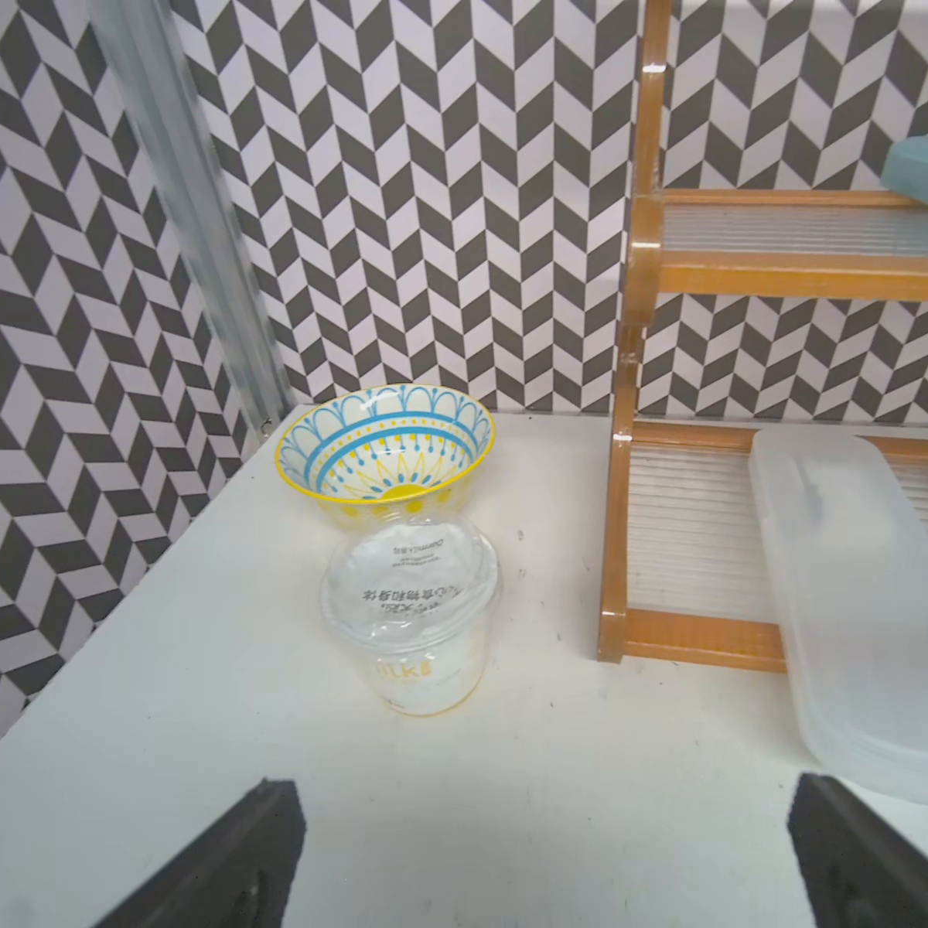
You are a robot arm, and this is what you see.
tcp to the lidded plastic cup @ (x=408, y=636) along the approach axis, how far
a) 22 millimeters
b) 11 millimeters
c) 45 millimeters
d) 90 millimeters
d) 90 millimeters
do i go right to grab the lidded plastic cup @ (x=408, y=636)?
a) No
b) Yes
a) No
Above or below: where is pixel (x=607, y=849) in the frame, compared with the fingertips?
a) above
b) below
b) below
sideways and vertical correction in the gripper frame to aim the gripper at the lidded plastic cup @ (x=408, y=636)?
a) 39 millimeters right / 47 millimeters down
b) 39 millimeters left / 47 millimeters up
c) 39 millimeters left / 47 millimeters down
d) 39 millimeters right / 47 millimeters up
c) 39 millimeters left / 47 millimeters down
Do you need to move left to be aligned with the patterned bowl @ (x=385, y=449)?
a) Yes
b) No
a) Yes
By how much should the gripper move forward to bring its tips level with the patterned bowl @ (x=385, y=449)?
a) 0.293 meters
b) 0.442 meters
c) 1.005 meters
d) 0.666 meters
a) 0.293 meters
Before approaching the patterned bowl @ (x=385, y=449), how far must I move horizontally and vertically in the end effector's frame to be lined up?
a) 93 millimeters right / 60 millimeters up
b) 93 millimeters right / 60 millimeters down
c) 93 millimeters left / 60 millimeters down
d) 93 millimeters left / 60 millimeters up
c) 93 millimeters left / 60 millimeters down
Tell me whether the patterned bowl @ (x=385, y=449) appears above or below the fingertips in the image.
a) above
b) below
a) above
